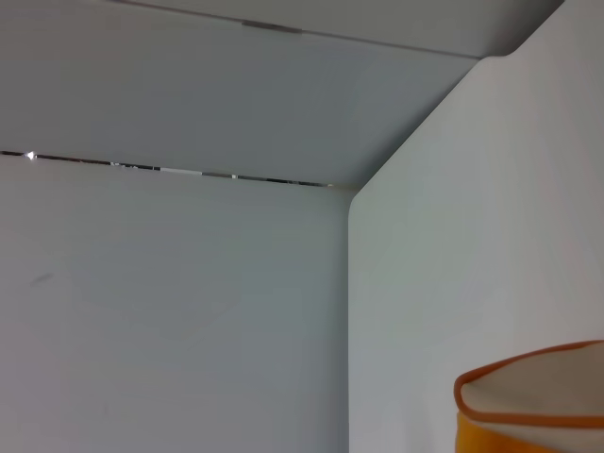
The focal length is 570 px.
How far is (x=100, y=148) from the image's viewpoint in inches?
29.79

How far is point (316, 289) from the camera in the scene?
2.761 feet

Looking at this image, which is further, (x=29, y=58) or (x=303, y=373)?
(x=303, y=373)

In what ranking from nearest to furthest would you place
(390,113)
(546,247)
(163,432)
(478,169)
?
1. (546,247)
2. (478,169)
3. (390,113)
4. (163,432)

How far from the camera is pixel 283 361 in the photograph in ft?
2.65

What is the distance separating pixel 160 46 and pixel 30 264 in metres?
0.41

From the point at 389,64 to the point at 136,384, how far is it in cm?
52.3

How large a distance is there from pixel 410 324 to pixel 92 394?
0.43 meters

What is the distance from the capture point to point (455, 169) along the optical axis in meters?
0.53

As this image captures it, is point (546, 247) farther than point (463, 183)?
No

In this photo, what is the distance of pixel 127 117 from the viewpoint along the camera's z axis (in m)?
0.66

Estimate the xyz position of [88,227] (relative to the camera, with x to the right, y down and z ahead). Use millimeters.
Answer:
(-303, 0, 792)

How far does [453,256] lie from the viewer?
1.702 feet

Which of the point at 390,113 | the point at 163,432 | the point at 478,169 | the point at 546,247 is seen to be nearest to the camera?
the point at 546,247

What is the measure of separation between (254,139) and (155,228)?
0.696ft

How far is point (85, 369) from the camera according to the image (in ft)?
2.47

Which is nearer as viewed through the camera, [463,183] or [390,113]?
[463,183]

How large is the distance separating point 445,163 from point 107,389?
1.706 feet

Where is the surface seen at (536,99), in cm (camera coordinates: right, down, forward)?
(16.6, -9.3, 41.9)

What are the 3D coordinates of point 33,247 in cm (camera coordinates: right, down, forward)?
(-36.8, 2.7, 77.2)

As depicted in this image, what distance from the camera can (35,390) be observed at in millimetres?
734

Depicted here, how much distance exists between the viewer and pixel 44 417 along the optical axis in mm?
730

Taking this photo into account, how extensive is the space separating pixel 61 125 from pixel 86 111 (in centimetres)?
5.8
